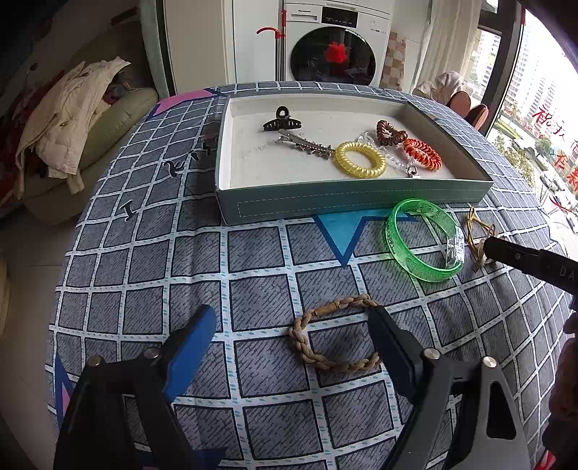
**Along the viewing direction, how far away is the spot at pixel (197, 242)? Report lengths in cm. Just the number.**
15.3

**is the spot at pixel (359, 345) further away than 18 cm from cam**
no

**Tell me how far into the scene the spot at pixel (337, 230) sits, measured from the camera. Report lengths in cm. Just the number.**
16.4

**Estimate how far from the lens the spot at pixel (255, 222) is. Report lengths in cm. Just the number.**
16.6

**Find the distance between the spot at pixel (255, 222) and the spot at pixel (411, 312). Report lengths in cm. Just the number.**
12.9

